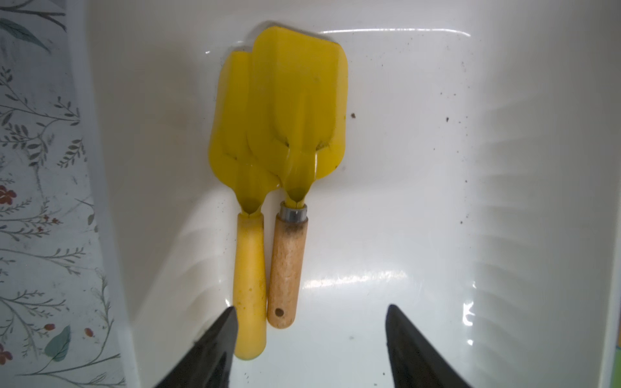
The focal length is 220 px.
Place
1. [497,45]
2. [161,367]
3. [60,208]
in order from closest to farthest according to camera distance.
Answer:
[161,367] < [497,45] < [60,208]

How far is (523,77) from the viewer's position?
13.4 centimetres

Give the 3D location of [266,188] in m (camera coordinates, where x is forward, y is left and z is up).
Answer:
(0.136, 0.027, 0.003)

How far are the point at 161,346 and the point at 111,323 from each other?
0.10 m

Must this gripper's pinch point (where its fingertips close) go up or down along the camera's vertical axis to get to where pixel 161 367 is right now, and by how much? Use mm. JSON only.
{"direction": "down", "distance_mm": 40}

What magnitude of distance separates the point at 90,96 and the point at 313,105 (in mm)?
102

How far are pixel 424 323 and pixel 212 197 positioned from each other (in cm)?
19.5

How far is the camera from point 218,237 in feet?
0.55

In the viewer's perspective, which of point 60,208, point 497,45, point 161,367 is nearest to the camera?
point 161,367

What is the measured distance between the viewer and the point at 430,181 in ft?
0.54

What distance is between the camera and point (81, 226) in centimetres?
16.9

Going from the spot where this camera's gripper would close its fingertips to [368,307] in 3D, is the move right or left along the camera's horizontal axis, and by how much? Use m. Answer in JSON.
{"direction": "right", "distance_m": 0.047}

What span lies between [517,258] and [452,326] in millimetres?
74

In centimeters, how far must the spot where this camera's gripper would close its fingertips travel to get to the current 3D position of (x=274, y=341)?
10.6

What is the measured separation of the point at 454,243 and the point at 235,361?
19.7 centimetres

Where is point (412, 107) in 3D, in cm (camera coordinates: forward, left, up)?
(15.9, -7.5, 5.9)

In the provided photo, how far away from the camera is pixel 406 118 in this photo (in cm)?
15.9

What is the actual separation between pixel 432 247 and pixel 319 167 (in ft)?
0.37

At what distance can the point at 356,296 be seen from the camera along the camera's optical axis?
0.571ft

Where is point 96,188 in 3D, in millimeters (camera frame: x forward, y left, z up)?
(95, 94, 2)

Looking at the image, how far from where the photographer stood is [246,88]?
5.28 inches

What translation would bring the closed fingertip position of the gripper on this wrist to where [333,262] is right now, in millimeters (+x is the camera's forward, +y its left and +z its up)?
(75, -18, 0)

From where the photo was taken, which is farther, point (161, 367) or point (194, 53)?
point (194, 53)

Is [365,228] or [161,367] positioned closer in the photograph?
[161,367]

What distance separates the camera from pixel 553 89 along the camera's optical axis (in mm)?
122

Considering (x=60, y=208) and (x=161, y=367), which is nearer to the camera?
(x=161, y=367)

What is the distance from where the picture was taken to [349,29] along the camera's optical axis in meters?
0.15
